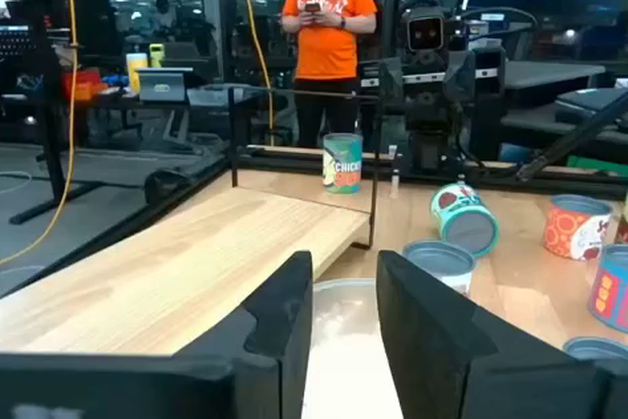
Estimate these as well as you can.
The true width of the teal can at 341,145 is 59 mm.
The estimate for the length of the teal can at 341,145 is 95 mm.
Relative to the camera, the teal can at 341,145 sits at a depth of 666 mm.
